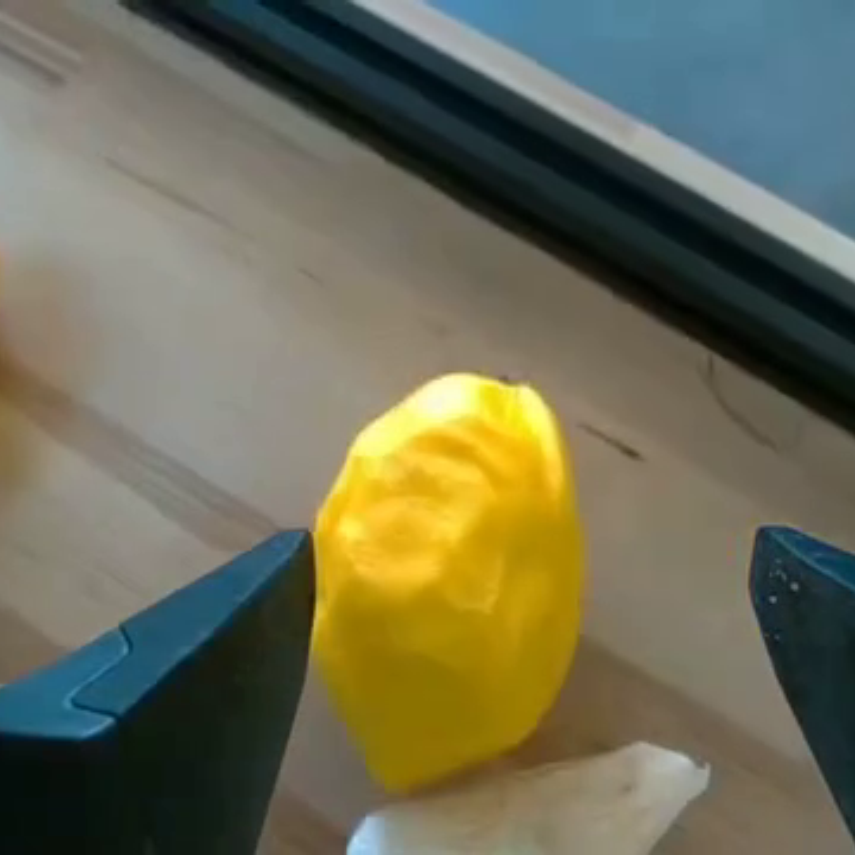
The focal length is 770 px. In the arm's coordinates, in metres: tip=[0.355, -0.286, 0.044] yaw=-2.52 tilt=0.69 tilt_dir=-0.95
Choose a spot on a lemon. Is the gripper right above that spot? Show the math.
Lemon: at (450, 571)
Going straight down, the gripper lands at: (545, 573)
Error right in the image: about -0.015 m
Error up in the image: about 0.000 m
Image right, in the arm's axes = (cos(yaw), sin(yaw)) = (cos(-2.52), sin(-2.52)) = (-0.813, -0.582)
Image up, in the arm's axes = (-sin(yaw), cos(yaw)) = (0.582, -0.813)
Move = error right * image right + error up * image up = -0.015 * (-0.813, -0.582) + 0.000 * (0.582, -0.813) = (0.012, 0.009) m
Goal = tip + move = (0.355, -0.286) + (0.012, 0.009) = (0.367, -0.277) m
Distance to move = sqrt(0.012^2 + 0.009^2) = 0.015 m
Lined up (within 0.02 m)? 0.015 < 0.02, so yes
